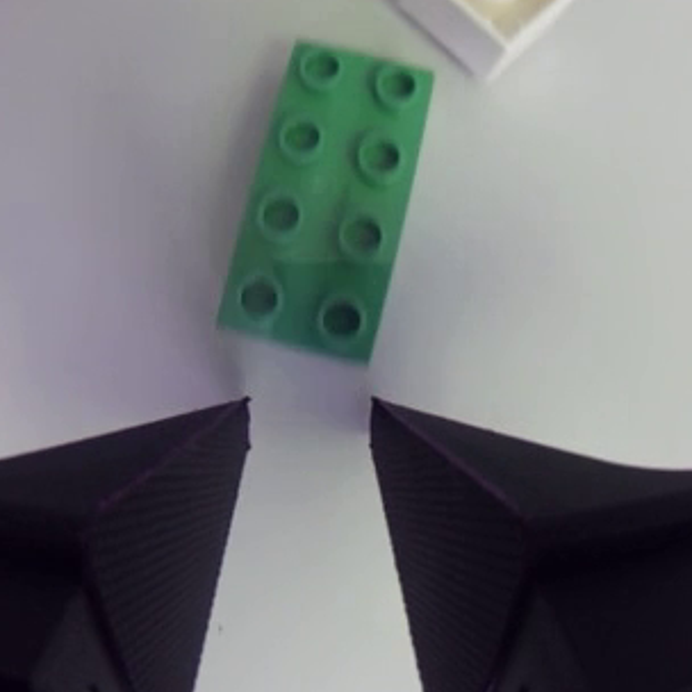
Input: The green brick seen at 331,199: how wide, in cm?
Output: 3.0cm or so.
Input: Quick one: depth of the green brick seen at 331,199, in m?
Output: Approximately 0.100m.
